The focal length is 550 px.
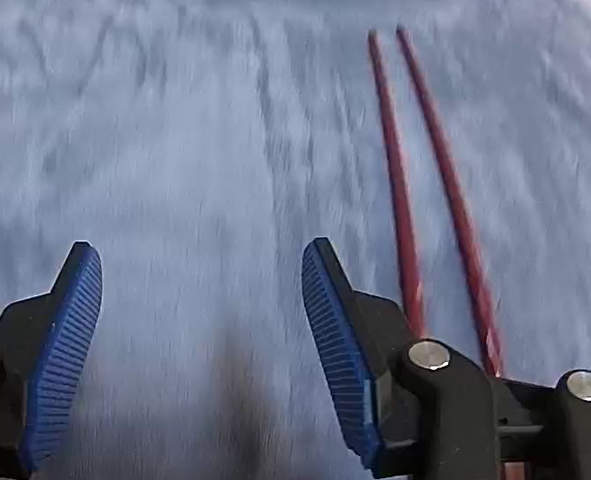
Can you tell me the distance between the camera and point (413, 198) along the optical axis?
0.233 meters

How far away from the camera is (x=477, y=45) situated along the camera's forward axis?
11.49 inches

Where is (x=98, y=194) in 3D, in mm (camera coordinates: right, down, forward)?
(-74, -16, 198)

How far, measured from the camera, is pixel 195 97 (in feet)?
0.754

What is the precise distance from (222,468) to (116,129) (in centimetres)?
13.8

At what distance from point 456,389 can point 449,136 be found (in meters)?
0.194

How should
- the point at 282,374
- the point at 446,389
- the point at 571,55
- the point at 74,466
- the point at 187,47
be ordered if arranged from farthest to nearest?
the point at 571,55
the point at 187,47
the point at 282,374
the point at 74,466
the point at 446,389

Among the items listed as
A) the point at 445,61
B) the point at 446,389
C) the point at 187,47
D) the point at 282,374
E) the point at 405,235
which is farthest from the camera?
the point at 445,61

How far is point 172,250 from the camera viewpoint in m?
0.196

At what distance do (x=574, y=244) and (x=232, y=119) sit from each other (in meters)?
0.174

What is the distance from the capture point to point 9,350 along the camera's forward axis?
8.2 cm

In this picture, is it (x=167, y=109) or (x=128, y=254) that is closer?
(x=128, y=254)

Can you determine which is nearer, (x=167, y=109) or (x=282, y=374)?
(x=282, y=374)

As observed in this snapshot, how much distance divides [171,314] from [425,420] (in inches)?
4.92

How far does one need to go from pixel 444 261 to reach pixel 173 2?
0.182 meters

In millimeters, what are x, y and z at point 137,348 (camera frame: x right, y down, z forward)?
(-51, 38, 178)

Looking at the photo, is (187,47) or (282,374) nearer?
(282,374)

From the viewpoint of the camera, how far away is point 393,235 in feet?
0.727

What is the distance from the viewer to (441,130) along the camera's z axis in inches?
9.96

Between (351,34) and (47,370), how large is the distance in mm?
240

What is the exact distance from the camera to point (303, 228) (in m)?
0.214

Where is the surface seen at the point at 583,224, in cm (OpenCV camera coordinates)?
(14.5, 0.0, 24.9)

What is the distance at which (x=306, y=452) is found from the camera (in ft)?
0.579
